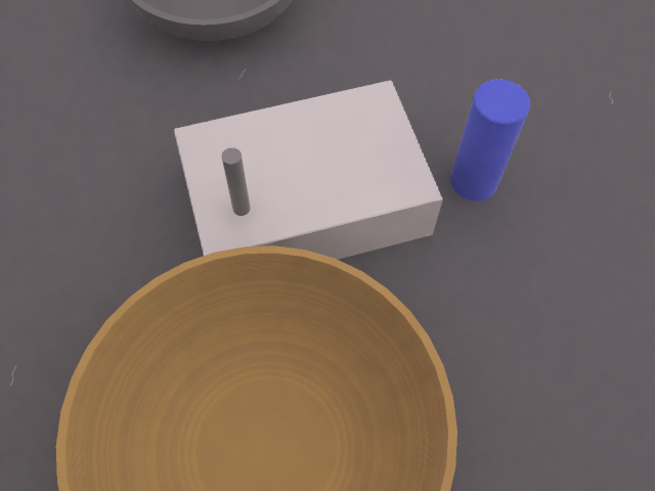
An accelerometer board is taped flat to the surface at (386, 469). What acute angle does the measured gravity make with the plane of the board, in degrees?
44°

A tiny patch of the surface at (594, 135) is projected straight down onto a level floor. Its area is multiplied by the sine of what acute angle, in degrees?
90°

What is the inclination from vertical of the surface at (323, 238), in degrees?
0°

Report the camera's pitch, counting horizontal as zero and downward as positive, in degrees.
62°

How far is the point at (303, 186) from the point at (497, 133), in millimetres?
82 mm

